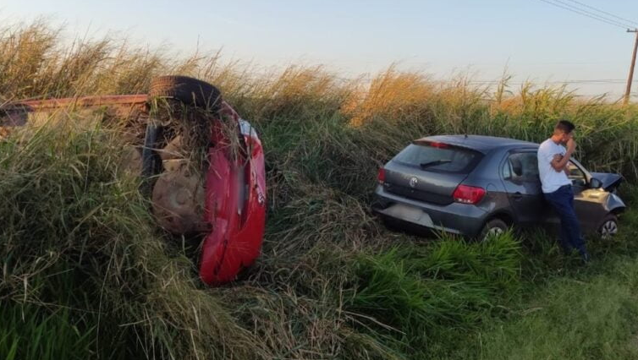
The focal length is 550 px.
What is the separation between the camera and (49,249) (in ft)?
9.61

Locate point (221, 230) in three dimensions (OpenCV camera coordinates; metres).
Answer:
(-0.69, 0.36, 3.88)

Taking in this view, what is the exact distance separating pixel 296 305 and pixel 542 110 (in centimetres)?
956

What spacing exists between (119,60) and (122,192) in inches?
205

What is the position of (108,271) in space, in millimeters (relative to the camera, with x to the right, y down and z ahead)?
(-1168, 510, 3038)

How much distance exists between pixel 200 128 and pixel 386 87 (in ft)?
22.6

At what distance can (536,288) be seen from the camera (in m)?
5.47

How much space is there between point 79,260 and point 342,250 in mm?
2454

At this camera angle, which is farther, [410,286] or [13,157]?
[410,286]

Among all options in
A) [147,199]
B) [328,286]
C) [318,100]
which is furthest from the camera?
[318,100]

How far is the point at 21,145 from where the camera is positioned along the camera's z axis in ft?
10.2

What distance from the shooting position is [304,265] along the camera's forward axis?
4.48m

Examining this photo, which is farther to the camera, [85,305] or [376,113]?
[376,113]

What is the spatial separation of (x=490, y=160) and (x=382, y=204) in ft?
4.43

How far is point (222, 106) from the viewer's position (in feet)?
13.8

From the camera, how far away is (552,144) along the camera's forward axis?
6669 mm

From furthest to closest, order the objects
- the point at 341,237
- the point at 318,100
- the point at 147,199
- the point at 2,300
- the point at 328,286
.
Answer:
the point at 318,100 → the point at 341,237 → the point at 328,286 → the point at 147,199 → the point at 2,300

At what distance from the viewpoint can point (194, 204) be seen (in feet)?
12.5

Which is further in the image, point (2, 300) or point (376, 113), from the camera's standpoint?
point (376, 113)

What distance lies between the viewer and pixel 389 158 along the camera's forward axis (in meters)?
8.60

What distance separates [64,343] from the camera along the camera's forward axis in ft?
9.29

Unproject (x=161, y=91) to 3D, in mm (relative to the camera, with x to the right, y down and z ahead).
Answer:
(-1171, -656, 4060)

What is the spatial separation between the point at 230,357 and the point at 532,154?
17.0 feet
